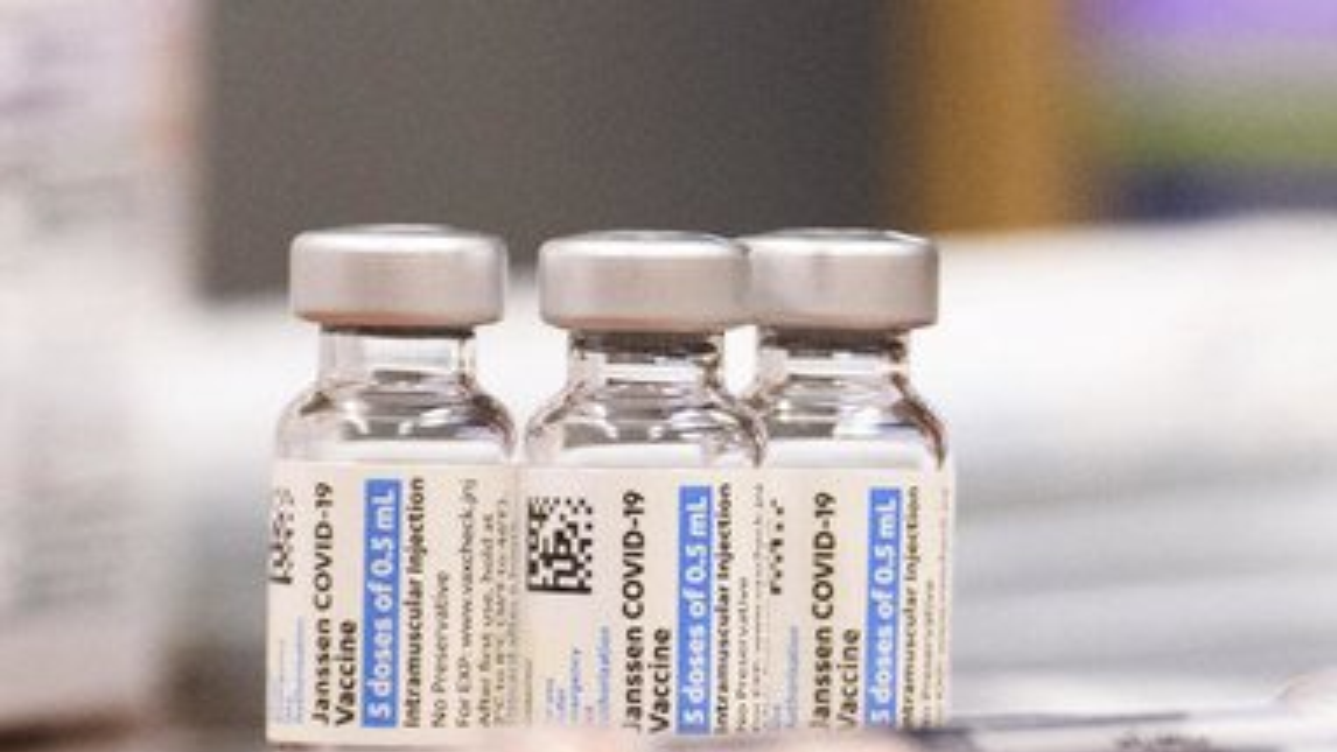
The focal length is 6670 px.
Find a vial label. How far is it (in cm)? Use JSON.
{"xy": [390, 603], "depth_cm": 43.6}
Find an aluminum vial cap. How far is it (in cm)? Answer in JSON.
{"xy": [397, 278], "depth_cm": 43.3}
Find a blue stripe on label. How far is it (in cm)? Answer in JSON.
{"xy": [379, 606], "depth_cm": 43.6}
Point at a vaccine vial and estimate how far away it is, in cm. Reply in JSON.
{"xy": [393, 498], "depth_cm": 43.6}
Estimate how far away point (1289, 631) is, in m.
0.533
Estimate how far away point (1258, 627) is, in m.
0.533
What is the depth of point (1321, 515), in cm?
55.1
